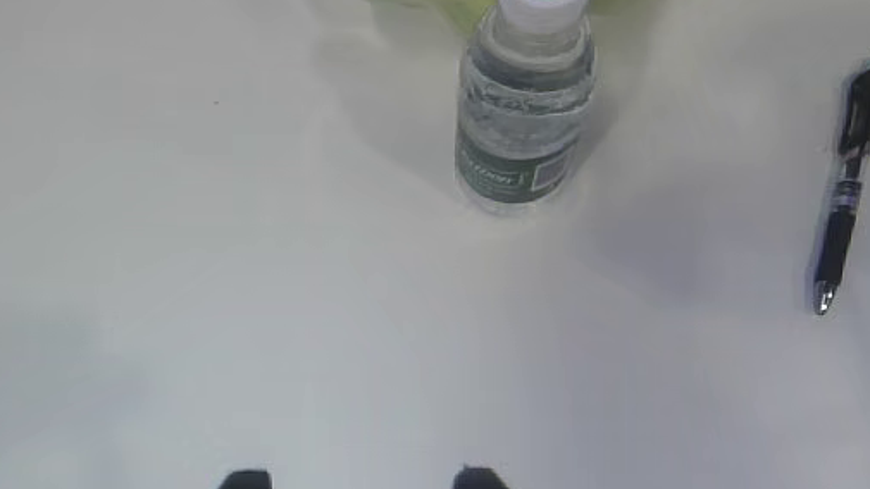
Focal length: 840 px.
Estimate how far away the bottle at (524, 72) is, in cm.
34.1
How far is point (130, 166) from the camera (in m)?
0.496
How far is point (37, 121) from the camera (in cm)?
51.2
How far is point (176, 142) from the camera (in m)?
0.496
